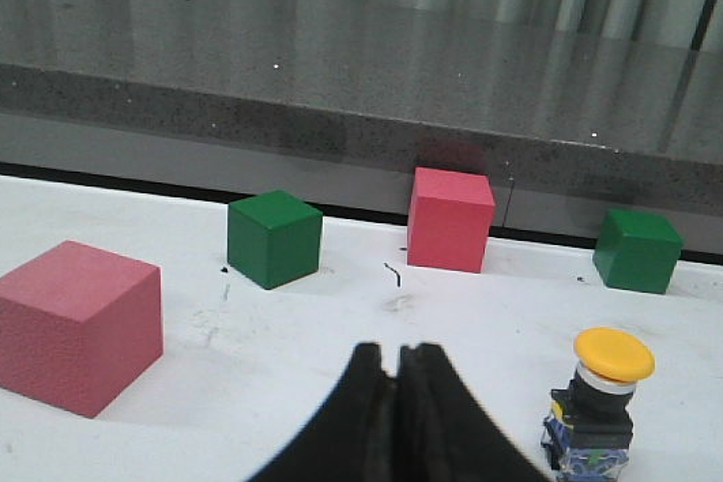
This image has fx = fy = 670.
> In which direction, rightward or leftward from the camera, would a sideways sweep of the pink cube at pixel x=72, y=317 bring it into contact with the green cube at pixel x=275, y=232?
rightward
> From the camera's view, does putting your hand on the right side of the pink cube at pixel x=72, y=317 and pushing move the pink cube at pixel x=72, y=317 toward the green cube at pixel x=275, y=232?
no
